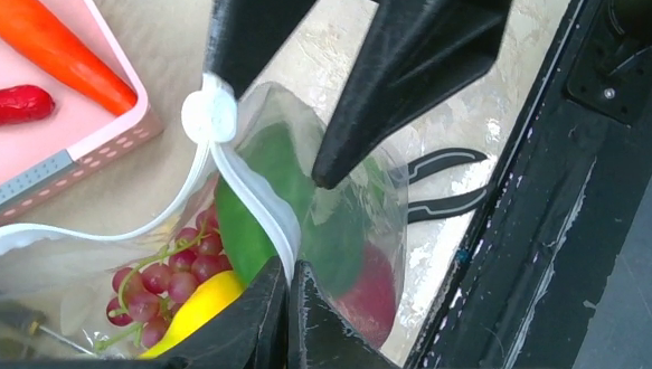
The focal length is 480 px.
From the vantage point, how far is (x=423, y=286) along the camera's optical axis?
406 mm

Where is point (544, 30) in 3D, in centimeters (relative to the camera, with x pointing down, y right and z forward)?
(-14.2, 20.1, 44.7)

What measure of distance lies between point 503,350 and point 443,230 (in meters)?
0.108

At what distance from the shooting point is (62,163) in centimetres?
31.4

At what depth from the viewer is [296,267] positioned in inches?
5.14

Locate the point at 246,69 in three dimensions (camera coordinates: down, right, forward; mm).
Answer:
(-41, -29, 175)

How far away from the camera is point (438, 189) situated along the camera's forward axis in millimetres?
417

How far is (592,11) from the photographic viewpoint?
0.443 m

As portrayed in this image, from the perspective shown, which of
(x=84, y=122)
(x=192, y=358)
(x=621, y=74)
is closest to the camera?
(x=192, y=358)

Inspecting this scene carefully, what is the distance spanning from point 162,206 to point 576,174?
0.355 metres

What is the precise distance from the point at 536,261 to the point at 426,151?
130 millimetres

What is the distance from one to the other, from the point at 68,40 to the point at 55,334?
234 mm

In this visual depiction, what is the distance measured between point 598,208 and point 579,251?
0.041 metres

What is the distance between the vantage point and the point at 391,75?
14.4 cm

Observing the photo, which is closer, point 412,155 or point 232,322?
point 232,322

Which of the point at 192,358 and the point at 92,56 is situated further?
the point at 92,56

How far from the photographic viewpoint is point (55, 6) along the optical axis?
0.413 m

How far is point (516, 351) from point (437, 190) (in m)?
0.146

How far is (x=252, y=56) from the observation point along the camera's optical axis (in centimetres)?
17.5

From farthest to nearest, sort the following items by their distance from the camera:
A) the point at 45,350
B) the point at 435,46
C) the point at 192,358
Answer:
the point at 45,350, the point at 435,46, the point at 192,358

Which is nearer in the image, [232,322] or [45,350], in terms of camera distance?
[232,322]

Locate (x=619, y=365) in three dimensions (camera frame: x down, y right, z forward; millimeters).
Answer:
(149, 242, 400)

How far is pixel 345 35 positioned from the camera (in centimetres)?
43.2
